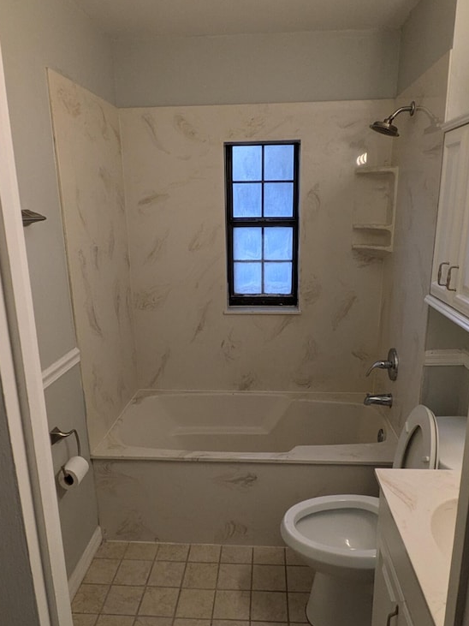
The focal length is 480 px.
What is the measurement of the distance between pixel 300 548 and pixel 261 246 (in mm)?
1823

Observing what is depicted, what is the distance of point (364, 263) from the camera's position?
111 inches

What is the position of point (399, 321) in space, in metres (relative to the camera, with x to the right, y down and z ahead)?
(0.84, 0.04, 2.42)

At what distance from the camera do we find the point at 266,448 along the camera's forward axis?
2964 mm

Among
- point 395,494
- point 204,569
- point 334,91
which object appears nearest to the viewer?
point 395,494

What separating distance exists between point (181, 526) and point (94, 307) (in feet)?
3.86

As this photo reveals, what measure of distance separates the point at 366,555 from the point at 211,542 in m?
0.97

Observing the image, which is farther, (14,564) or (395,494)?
(395,494)

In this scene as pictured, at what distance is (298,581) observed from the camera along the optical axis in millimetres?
2114

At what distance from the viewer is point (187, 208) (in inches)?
113

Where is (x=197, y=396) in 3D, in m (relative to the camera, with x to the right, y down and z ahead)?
(-0.24, 0.54, 3.07)

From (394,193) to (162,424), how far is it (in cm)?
189

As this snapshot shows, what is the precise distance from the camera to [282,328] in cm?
297

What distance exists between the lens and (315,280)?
287 cm

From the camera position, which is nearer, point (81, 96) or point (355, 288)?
point (81, 96)

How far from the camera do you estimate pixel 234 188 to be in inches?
116

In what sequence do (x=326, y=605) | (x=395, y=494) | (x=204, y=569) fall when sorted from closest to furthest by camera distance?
(x=395, y=494), (x=326, y=605), (x=204, y=569)

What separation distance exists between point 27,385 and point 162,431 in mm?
2329

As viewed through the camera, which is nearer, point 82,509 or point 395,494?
point 395,494

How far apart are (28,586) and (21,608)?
0.15 feet

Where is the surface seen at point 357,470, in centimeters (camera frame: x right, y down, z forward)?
(58, 75, 223)

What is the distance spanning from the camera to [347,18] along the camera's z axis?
2.42 meters

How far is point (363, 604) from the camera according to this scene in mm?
1798
